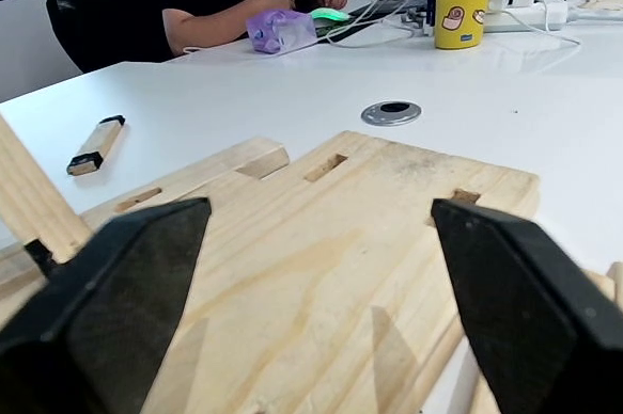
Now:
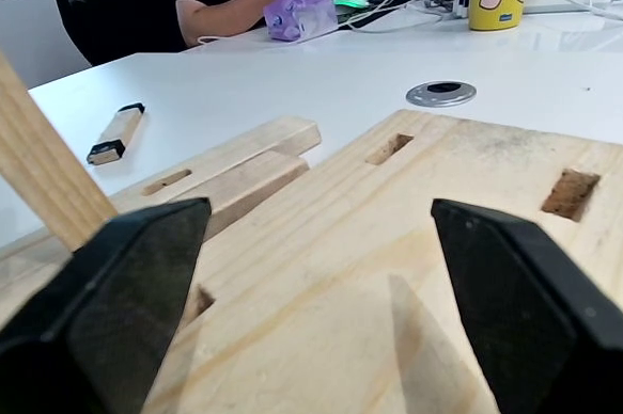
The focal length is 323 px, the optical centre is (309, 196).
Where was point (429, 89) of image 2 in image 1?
[381, 108]
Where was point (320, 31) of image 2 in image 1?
[299, 44]
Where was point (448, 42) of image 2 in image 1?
[412, 60]
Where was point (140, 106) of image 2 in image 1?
[120, 118]
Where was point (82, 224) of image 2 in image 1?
[53, 232]
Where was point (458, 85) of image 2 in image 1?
[407, 106]
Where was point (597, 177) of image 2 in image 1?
[478, 196]
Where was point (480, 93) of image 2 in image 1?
[425, 113]
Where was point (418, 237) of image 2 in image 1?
[327, 244]
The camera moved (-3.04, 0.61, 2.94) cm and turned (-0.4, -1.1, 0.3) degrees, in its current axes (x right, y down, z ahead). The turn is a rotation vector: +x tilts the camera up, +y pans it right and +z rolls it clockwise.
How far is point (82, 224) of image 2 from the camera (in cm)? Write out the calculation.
Match in image 1: (53, 232)
Lens distortion: small
Corrected for the turn = (53, 232) rotated by (0.4, 1.1, -0.3) degrees = (63, 231)
Parallax in x = 63 - 82 = -19 px
Pixels from centre = 63 - 309 = -246 px
Depth = (focal length * move right - pixels from centre * move ahead) / parallax = (323 * (-3.04) - (-246) * 2.94) / (-19) = (-981.92 - (-723.24)) / (-19) = -258.68 / (-19) = 13.6 cm
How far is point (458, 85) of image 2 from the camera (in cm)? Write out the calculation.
Match in image 1: (407, 106)
Lens distortion: small
Corrected for the turn = (407, 106) rotated by (0.4, 1.1, -0.3) degrees = (414, 102)
Parallax in x = 414 - 458 = -44 px
Pixels from centre = 414 - 309 = 105 px
Depth = (focal length * move right - pixels from centre * move ahead) / parallax = (323 * (-3.04) - 105 * 2.94) / (-44) = (-981.92 - 308.7) / (-44) = -1290.62 / (-44) = 29.3 cm
